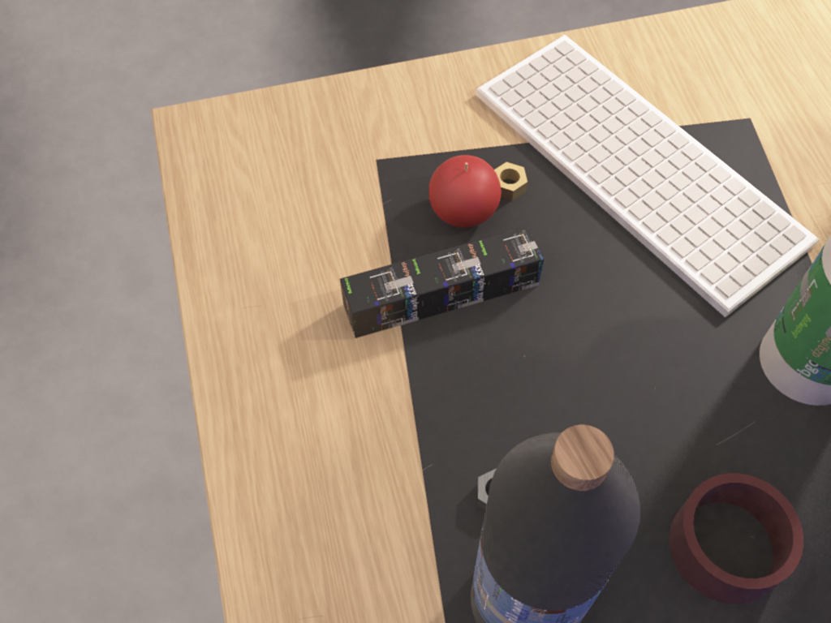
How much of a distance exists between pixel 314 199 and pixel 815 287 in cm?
47.8

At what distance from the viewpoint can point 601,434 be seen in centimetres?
47.9

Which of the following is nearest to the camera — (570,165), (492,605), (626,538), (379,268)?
(626,538)

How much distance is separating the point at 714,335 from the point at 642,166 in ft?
0.632

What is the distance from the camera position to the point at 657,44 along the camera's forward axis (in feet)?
3.458

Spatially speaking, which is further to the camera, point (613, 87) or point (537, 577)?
point (613, 87)

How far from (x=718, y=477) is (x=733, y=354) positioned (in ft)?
0.498

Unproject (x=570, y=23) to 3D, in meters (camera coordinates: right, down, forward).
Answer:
(0.334, -0.624, 2.015)

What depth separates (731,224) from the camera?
0.909 meters

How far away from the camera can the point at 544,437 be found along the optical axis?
1.794ft

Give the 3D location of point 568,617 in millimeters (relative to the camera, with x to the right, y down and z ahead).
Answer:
(101, 202, 613)

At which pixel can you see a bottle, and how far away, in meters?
(553, 529), 0.503 meters

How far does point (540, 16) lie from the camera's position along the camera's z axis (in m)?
2.026

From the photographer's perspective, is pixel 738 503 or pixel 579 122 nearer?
pixel 738 503

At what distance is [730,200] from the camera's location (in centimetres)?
92.4

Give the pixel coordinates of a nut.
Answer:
(514, 175)

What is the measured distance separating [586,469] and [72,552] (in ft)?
3.881

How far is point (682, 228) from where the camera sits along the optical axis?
0.903m

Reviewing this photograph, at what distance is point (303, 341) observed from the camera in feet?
2.829
